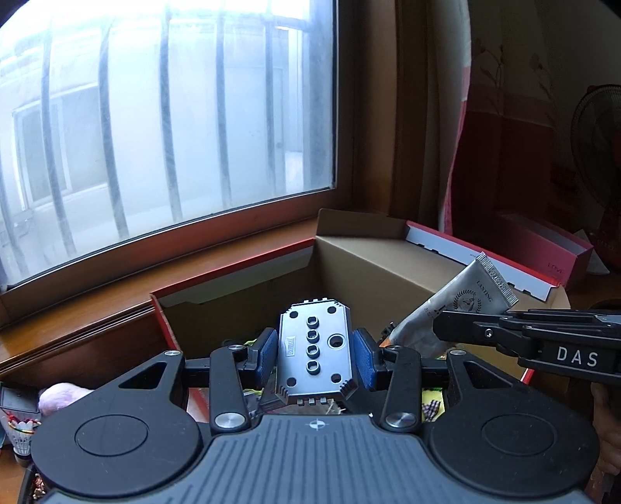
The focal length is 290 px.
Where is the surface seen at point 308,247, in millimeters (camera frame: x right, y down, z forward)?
(-12, -24, 412)

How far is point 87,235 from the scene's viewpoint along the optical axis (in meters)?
0.410

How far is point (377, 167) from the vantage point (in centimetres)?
56.2

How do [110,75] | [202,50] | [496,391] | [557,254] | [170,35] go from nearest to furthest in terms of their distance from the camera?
[496,391] < [110,75] < [170,35] < [202,50] < [557,254]

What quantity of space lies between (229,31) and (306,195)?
0.392 m

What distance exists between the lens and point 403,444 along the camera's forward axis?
0.050 m

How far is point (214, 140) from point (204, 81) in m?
0.128

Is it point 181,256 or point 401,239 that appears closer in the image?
point 181,256

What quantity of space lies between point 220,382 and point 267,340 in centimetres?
5.1

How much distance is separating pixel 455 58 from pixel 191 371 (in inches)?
24.68

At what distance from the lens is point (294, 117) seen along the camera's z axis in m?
0.608

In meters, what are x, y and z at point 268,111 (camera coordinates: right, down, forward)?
(-0.106, -0.336, 0.569)

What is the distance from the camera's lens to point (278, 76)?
54.4 centimetres

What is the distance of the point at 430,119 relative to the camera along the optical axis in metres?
0.544

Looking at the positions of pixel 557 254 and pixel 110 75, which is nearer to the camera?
pixel 110 75

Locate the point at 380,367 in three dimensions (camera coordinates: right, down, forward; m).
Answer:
(0.023, 0.038, 0.101)

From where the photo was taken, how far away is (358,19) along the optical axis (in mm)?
436

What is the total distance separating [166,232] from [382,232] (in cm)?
36.4

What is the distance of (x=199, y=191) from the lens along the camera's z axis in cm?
54.3

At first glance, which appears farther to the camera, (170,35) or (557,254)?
(557,254)

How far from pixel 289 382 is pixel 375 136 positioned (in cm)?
52.8

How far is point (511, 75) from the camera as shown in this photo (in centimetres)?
47.2

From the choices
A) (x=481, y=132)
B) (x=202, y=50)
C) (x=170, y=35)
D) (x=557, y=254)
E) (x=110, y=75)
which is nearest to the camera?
(x=110, y=75)
